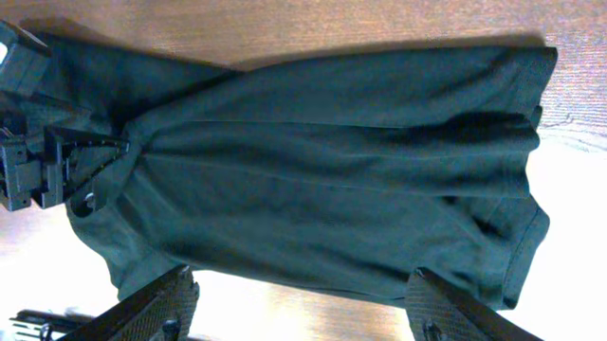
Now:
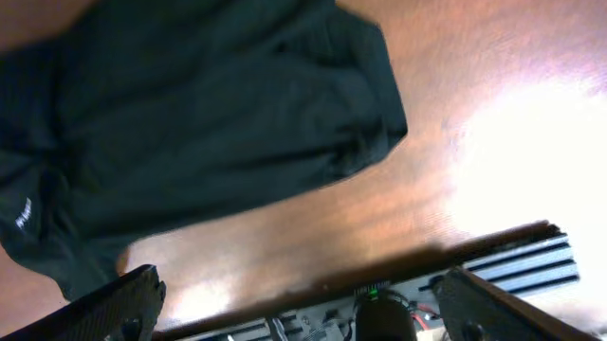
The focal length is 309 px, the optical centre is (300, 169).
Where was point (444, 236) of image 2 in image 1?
out of view
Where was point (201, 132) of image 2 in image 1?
[325, 216]
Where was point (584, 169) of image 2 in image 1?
out of view
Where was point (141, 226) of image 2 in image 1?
[220, 260]
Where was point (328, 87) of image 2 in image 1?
[470, 242]
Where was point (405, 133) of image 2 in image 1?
[514, 306]
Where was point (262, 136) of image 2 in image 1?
[381, 246]
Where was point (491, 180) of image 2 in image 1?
out of view
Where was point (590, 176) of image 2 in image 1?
out of view
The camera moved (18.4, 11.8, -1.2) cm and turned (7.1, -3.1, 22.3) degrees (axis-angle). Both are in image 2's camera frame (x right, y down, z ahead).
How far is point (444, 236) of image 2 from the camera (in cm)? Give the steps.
Match in image 1: out of view, so can't triangulate
Estimated depth ≈ 34.0 cm
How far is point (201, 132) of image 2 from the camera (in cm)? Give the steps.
Match in image 1: (325, 216)
Lens distortion: small
Corrected for the turn = (325, 216) rotated by (-7.1, 3.1, -22.3) degrees = (366, 239)
Disparity in x = 366 - 201 = 165 px
Pixels from centre = 366 - 300 = 66 px
Depth = (focal length * move right - pixels from centre * move ahead) / disparity = (309 * 18.4 - 66 * (-1.2)) / 165 = (5685.6 - (-79.2)) / 165 = 5764.8 / 165 = 34.9 cm
